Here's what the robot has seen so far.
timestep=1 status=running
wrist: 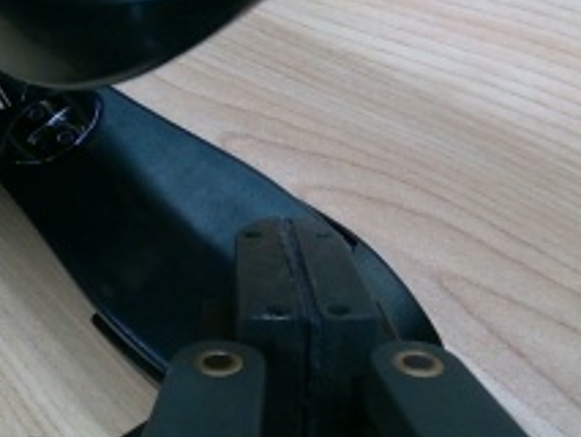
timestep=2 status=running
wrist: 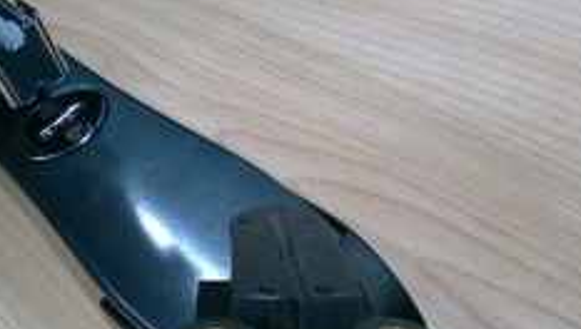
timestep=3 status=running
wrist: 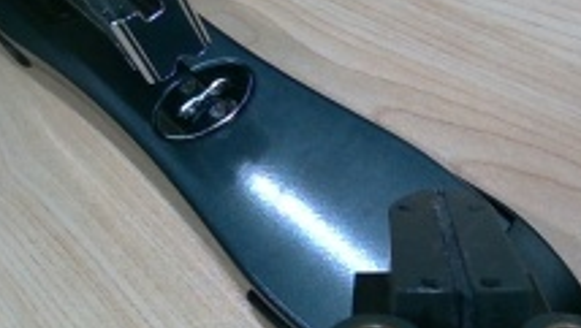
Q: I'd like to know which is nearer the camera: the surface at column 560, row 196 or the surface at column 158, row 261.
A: the surface at column 560, row 196
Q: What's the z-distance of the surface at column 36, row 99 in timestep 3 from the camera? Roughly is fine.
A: roughly 0.21 m
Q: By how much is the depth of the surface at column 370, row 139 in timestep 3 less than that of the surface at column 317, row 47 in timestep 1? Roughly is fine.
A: 0.04 m
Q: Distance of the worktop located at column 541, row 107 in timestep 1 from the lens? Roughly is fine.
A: roughly 0.16 m
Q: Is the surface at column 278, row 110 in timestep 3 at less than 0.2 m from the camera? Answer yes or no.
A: yes
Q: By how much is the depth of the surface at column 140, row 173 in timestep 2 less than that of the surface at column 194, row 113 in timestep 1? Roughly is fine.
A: 0.03 m
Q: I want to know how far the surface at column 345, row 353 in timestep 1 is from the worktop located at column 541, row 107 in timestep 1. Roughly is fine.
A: roughly 0.12 m
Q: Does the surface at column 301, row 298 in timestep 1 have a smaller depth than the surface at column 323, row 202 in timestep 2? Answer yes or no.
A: yes
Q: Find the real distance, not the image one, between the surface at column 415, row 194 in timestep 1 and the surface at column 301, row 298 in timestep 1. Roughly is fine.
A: roughly 0.08 m
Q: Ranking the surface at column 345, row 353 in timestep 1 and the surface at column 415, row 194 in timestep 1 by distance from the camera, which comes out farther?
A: the surface at column 415, row 194 in timestep 1
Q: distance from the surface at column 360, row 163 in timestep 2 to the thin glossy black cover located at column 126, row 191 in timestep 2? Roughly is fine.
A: roughly 0.06 m
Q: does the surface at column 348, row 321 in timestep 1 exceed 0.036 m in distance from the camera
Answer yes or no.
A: yes
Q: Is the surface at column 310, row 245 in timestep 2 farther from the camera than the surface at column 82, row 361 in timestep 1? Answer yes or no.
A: no
